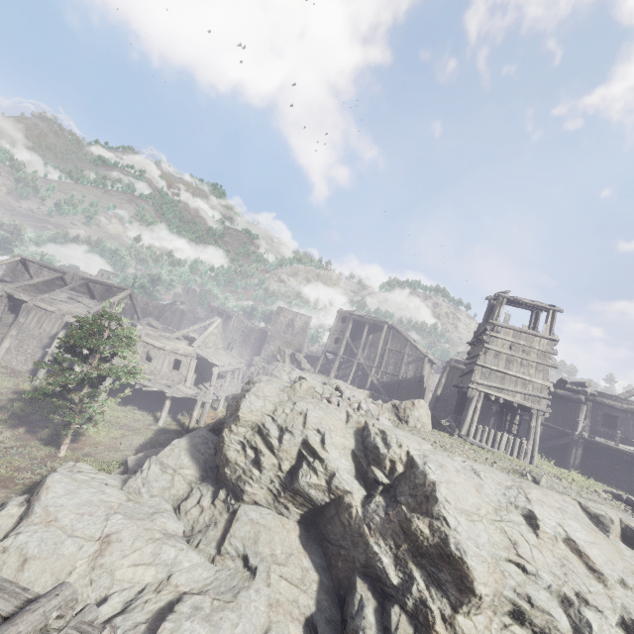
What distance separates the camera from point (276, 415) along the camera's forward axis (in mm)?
12523

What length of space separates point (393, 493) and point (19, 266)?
181ft

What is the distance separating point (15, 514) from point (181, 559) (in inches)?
227

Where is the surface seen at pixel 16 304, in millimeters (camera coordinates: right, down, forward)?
(-26334, -1085, 27766)

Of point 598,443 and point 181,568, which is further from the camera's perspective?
point 598,443

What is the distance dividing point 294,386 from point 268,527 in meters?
5.19

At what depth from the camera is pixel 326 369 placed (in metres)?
40.8

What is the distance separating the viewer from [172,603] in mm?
8102

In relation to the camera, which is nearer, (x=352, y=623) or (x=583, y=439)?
(x=352, y=623)

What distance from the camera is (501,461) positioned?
14.1 meters

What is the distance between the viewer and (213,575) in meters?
9.21

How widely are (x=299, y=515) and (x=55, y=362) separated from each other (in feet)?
46.7

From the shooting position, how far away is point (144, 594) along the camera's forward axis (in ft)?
27.2

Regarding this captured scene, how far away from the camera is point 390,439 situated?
11.1 m

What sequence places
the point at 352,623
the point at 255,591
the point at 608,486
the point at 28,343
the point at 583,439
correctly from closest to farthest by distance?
the point at 352,623
the point at 255,591
the point at 608,486
the point at 583,439
the point at 28,343

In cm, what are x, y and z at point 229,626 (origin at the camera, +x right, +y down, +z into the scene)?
(-210, 743, 761)

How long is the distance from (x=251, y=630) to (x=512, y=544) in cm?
714

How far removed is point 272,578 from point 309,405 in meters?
5.52

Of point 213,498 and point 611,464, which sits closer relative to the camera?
point 213,498

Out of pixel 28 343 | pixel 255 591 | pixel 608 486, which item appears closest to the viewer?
pixel 255 591

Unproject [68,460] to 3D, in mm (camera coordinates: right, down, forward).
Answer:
(-12140, 7003, 15508)

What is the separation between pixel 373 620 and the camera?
7.84 m

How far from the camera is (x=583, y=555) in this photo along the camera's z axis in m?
8.73
